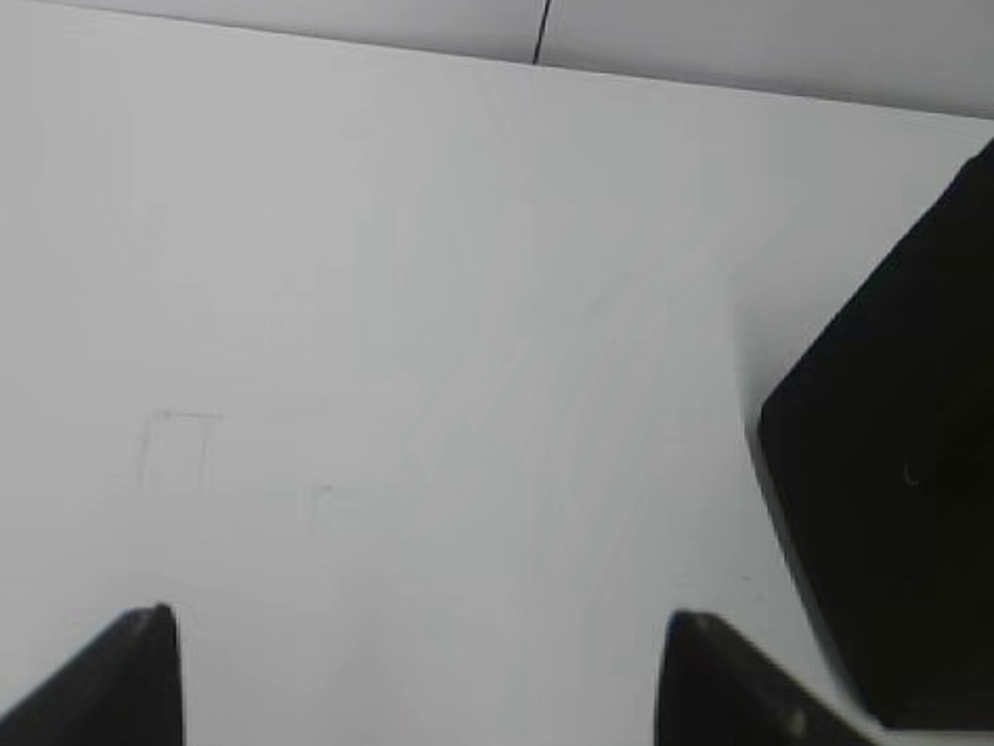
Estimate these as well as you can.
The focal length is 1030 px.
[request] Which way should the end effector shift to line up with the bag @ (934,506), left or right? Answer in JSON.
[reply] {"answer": "right"}
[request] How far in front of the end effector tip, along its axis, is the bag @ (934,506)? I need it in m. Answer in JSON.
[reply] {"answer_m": 0.184}
